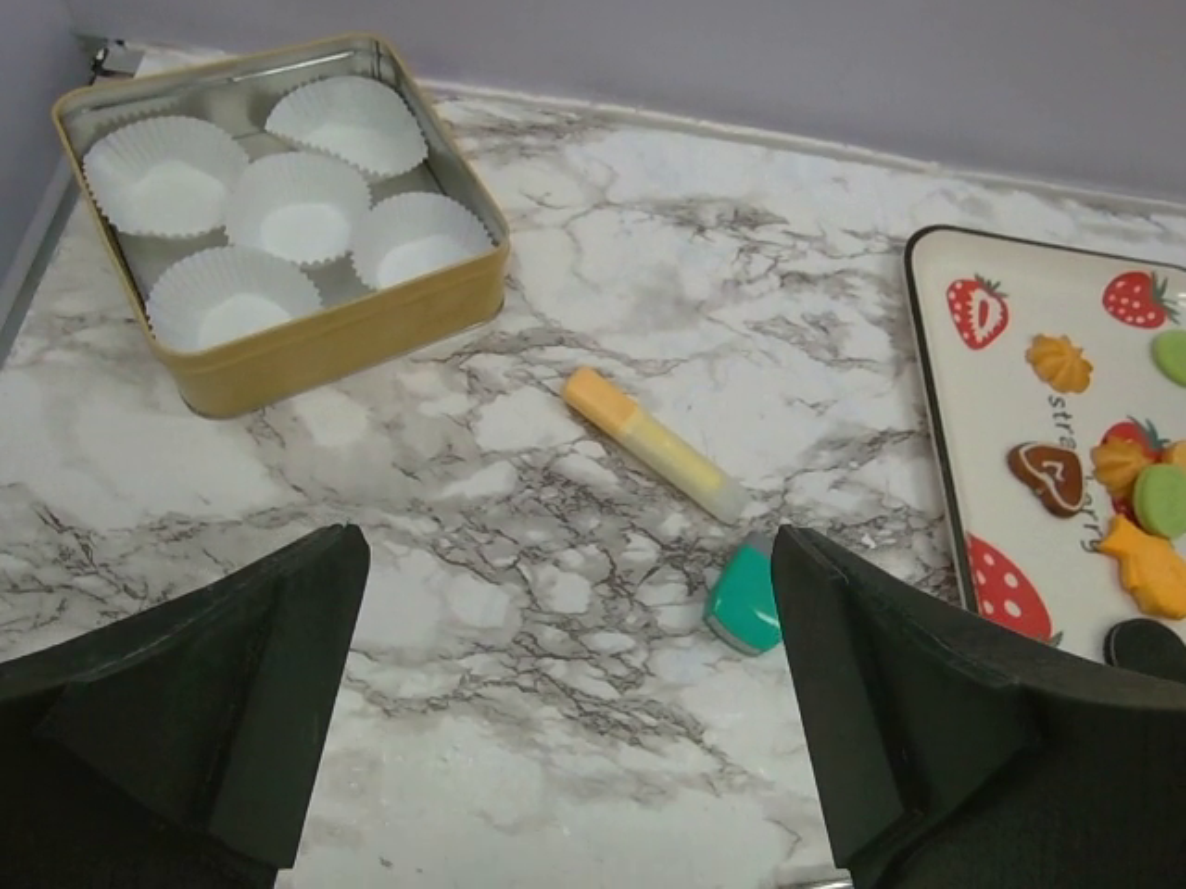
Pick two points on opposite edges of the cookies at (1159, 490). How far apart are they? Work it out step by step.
Real size ≈ 4.4 cm
Opposite edges: (1159, 463), (1159, 536)
Size in pixels = 536 − 463 = 73 px
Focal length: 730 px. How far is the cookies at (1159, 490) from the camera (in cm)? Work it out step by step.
Distance = focal length × real size ÷ size in pixels = 730 × 4.4 ÷ 73 = 44.0 cm
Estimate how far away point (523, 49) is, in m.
0.493
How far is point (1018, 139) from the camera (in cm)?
55.2
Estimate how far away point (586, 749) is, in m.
0.332
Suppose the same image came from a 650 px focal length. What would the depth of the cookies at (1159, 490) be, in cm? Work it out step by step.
Distance = focal length × real size ÷ size in pixels = 650 × 4.4 ÷ 73 = 39.2 cm
